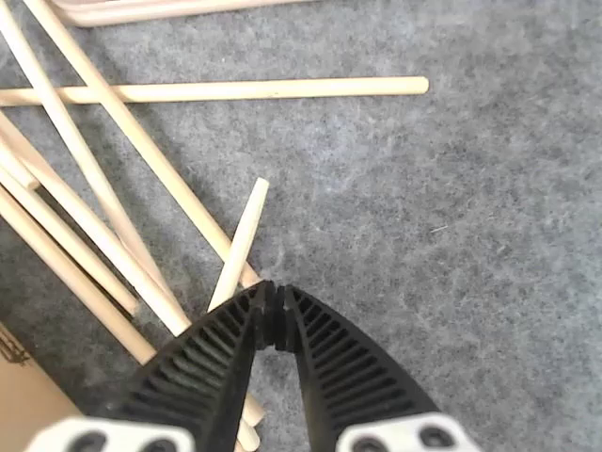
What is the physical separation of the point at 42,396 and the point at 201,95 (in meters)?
0.11

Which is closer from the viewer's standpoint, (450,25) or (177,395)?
(177,395)

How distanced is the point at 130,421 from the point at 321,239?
0.256ft

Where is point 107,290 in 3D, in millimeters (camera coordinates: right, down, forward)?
(-65, 21, 137)

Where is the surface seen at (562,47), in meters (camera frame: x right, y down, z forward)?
(0.085, -0.060, 0.143)

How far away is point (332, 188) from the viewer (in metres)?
0.14

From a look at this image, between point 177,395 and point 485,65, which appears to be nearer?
point 177,395

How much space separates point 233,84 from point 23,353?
11.2cm

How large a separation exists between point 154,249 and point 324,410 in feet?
0.28

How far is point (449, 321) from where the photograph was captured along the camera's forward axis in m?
0.13

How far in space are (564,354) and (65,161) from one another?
175mm

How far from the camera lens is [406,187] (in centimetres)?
14.0

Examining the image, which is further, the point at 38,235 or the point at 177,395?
the point at 38,235

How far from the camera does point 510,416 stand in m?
0.13

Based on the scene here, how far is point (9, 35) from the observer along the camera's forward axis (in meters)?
0.14

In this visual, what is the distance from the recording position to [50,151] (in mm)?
147

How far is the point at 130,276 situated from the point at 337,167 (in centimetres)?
7.3

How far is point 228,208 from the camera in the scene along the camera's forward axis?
142 mm

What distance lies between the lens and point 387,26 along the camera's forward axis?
14.7 centimetres

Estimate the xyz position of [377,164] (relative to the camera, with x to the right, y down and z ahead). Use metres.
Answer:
(0.022, -0.021, 0.141)

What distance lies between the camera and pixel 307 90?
143mm
